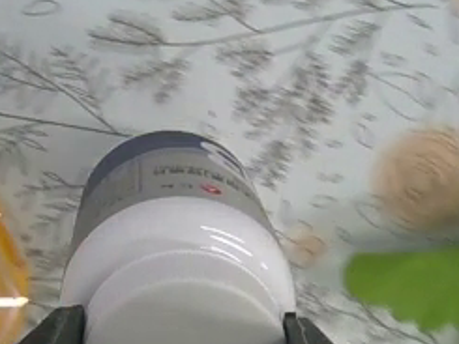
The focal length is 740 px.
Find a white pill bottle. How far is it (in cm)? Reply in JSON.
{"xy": [177, 270], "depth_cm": 13.0}
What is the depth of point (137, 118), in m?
0.253
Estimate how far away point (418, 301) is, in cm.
23.9
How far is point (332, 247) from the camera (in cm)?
27.3
